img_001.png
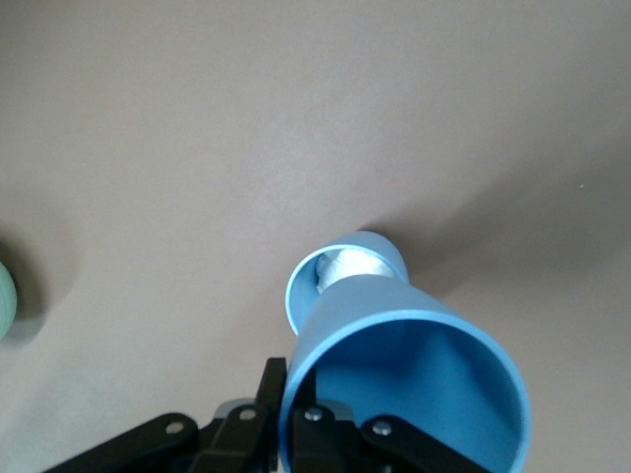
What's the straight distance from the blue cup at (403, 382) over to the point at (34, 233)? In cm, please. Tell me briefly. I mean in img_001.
Approximately 43 centimeters.

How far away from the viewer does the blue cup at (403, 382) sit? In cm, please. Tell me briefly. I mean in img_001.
It's about 20 centimeters away.

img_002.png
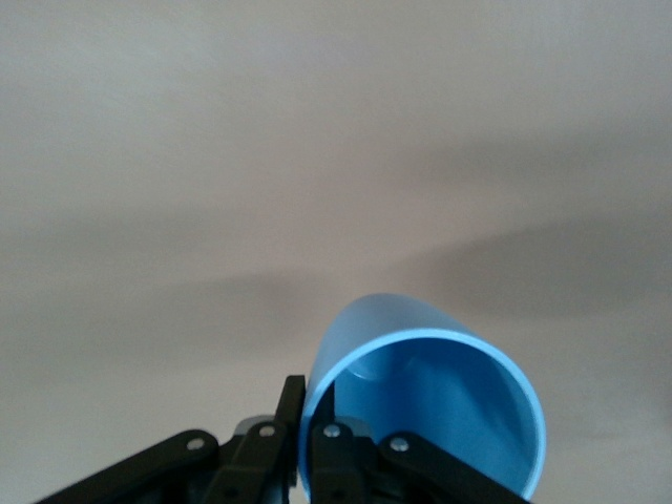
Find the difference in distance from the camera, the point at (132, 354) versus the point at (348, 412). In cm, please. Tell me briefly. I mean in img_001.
I'd say 31 centimeters.

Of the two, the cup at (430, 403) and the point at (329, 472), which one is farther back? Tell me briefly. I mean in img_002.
The cup at (430, 403) is more distant.

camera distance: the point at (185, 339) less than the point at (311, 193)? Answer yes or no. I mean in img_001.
no

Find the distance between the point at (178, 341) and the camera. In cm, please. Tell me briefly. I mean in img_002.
The depth is 36 centimeters.

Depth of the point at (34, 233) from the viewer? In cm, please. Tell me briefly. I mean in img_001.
It's about 44 centimeters away.

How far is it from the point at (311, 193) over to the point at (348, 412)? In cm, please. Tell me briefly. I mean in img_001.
24 centimeters or so.

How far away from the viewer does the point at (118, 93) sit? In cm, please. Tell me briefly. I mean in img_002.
The depth is 29 centimeters.

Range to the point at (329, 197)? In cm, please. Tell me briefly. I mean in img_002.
It's 31 centimeters away.

